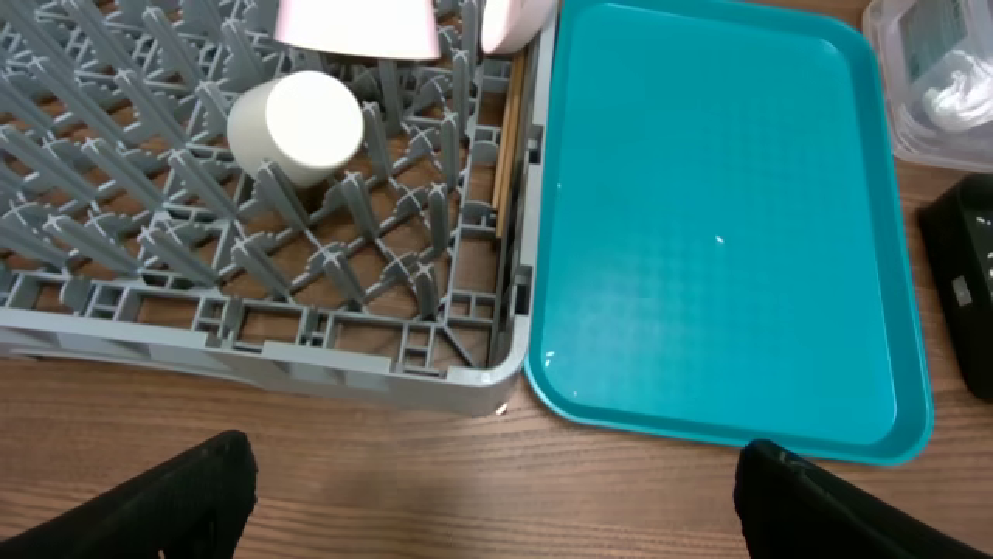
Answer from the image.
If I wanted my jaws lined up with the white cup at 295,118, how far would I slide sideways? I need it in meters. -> Looks like 0.12 meters to the left.
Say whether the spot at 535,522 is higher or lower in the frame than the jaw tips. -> The spot at 535,522 is lower in the frame.
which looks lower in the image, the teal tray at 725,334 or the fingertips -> The fingertips are lower in the image.
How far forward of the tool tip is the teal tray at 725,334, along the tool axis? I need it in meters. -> Looks like 0.26 meters.
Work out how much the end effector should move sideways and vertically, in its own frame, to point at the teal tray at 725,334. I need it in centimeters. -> It's 17 centimeters to the right and 13 centimeters down in the gripper's frame.
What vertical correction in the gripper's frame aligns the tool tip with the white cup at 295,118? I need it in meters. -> The gripper's vertical error to the white cup at 295,118, expressed in its own frame, is 0.03 meters up.
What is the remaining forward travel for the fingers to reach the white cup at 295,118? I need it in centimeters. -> I'd say 23 centimeters.
